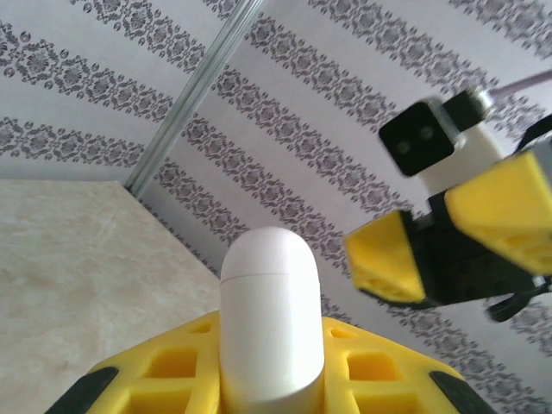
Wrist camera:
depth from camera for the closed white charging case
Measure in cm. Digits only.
6.3
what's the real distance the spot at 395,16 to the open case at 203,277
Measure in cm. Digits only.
Open case not visible.
